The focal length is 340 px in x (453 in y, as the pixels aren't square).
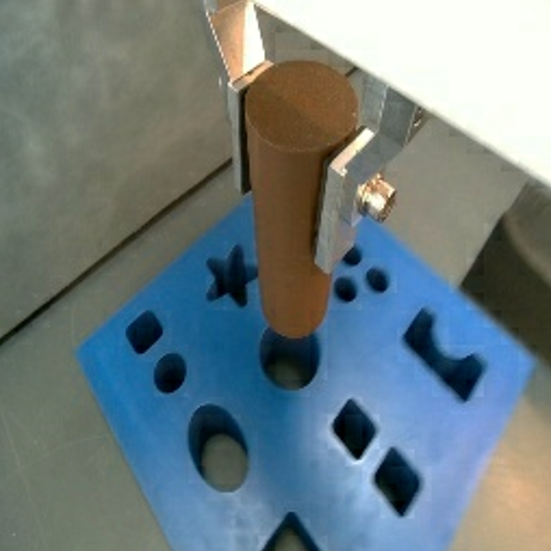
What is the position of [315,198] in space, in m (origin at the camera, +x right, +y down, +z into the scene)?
(0.015, -0.022, 0.129)

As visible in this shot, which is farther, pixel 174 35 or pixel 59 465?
pixel 174 35

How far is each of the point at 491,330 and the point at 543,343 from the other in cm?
7.8

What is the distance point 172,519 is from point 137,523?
0.205 ft

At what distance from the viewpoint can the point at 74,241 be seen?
31.5cm

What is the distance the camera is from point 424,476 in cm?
20.3

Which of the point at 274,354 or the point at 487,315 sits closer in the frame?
the point at 274,354

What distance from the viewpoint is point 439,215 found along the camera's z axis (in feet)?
1.21

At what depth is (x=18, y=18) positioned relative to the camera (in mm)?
286

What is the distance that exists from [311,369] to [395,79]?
21.7 centimetres

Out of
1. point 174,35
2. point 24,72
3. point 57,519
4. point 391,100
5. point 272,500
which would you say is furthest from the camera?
point 174,35

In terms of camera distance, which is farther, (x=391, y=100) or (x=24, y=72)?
(x=24, y=72)

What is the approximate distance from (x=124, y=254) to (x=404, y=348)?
266mm

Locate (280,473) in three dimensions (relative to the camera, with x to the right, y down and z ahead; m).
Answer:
(0.003, 0.090, 0.203)

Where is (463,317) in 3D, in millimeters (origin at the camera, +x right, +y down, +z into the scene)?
(139, 23, 252)

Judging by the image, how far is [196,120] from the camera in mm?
369

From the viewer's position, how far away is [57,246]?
1.011 ft

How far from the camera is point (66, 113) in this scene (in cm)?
30.8

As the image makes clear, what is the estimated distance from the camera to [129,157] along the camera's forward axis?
0.34 m

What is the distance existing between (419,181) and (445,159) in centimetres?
4.9

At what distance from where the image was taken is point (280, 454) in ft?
0.68

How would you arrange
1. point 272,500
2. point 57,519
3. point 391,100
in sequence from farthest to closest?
point 57,519 → point 272,500 → point 391,100

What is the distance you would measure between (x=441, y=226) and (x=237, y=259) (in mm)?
222
